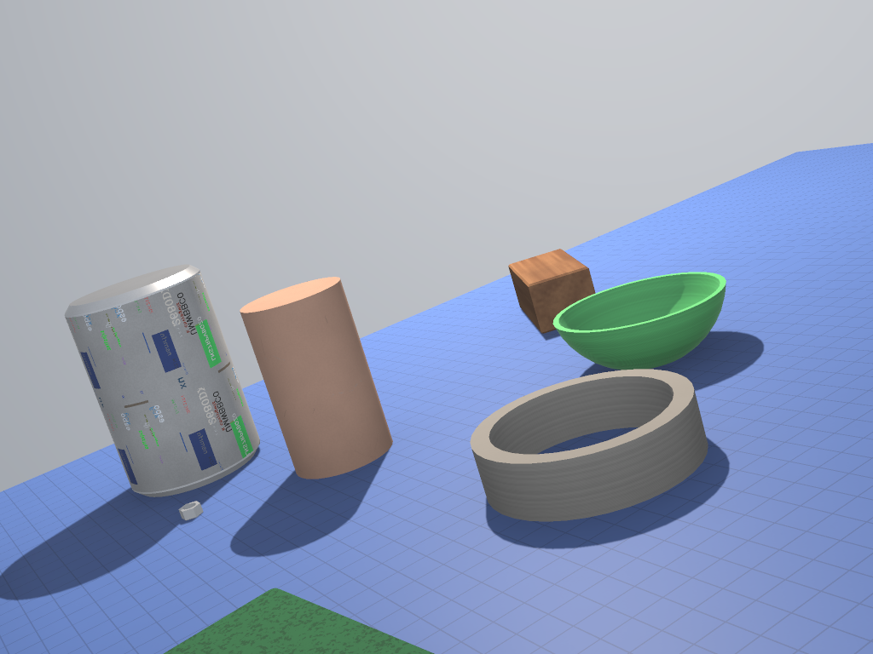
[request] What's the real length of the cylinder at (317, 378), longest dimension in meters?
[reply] 0.096 m
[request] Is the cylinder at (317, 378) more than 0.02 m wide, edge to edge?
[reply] yes
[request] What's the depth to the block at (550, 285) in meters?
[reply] 0.641 m
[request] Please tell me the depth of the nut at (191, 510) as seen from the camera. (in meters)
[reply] 0.509 m
